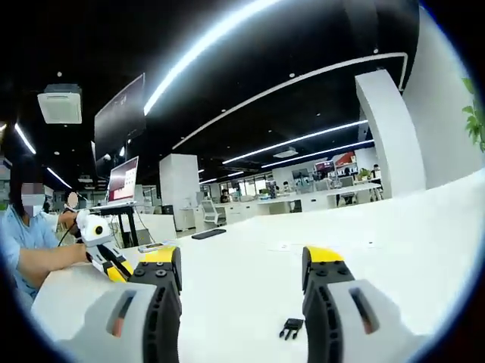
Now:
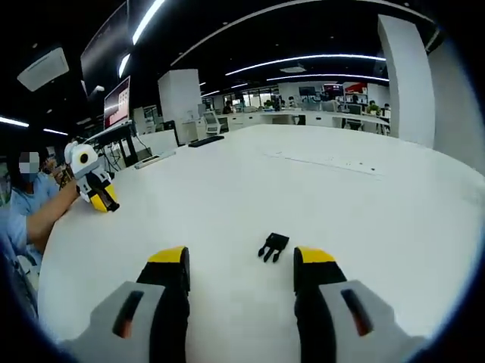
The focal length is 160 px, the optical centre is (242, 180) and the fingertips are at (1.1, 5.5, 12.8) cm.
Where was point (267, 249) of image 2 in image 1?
[287, 331]
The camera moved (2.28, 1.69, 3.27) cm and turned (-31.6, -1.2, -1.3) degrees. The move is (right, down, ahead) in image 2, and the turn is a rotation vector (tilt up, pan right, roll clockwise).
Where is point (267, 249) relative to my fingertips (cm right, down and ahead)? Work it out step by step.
Same point in image 1: (287, 331)
Lens distortion: too large to triangulate
Depth: about 13.5 cm
Right of the camera: about 2.3 cm
Down from the camera: about 6.3 cm
From the fingertips = (right, down, depth) - fingertips = (2.3, 6.3, 13.5) - (1.1, 5.5, 12.8) = (1.2, 0.8, 0.7) cm
Between the fingers? maybe
